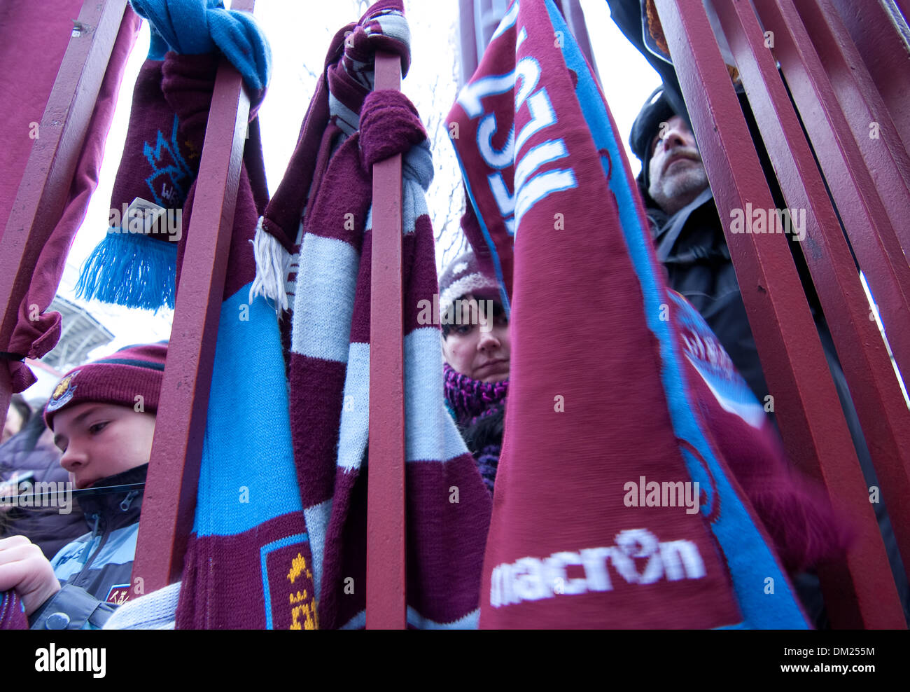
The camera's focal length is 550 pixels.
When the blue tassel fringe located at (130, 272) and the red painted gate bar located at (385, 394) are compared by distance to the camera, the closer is the red painted gate bar.
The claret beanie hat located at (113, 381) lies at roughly 86.4 cm from the camera.
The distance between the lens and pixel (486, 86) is 64.5 cm.
